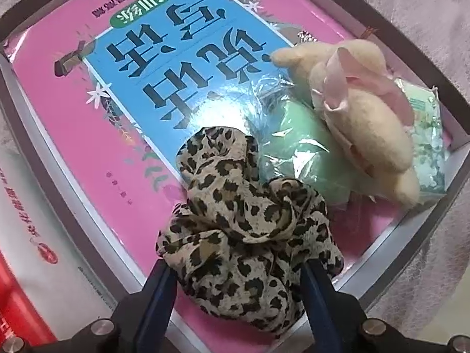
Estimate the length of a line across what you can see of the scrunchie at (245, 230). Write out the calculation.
True span ~ 5.4 cm
Edge pixels: (188, 295), (287, 178)
Apparent span = sqrt((287 - 188)**2 + (295 - 178)**2) = 153 px
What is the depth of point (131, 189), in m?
0.17
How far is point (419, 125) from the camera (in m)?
0.16
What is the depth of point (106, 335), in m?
0.07
